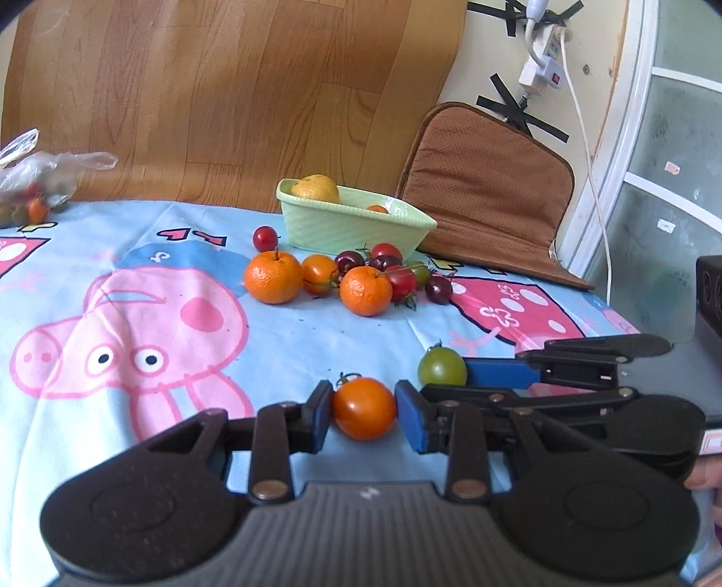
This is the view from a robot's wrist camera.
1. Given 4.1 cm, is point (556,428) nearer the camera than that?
No
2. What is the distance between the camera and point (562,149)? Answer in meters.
About 0.543 m
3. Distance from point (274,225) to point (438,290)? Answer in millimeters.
About 215 mm
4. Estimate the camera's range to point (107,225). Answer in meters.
About 0.275 m
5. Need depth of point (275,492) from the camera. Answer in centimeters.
About 5.7 cm
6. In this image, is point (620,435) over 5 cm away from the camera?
Yes
